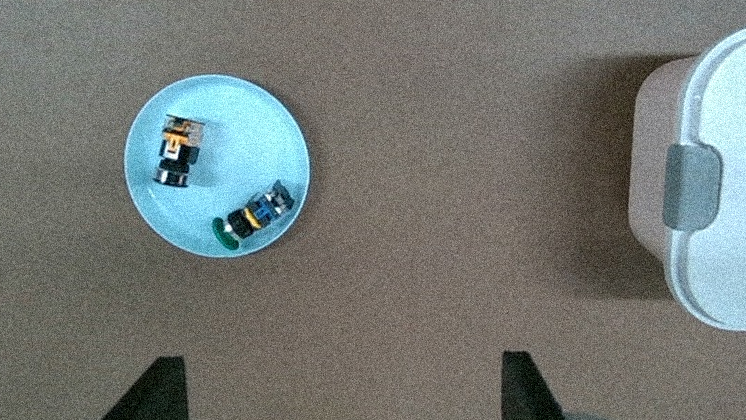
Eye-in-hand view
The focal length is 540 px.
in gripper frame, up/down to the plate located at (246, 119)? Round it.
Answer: Seen from the wrist camera, the plate located at (246, 119) sits off the gripper axis vertically, at 0.07 meters up.
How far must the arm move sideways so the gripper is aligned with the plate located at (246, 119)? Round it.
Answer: The left/right gap between the gripper fingers and the plate located at (246, 119) measures 0.13 meters left.
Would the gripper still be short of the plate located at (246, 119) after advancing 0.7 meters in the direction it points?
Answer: nope
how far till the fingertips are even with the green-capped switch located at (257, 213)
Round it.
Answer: Ignoring sideways offset, the green-capped switch located at (257, 213) is ahead of the fingertips along the tool axis by 0.36 meters.
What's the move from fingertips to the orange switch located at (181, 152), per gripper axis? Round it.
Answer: The arm brings its fingertips to the orange switch located at (181, 152) by translating the gripper 0.18 meters left, 0.04 meters up and 0.35 meters forward.
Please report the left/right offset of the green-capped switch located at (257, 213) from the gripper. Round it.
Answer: With respect to the gripper tips, the lateral displacement of the green-capped switch located at (257, 213) is 0.11 meters left.
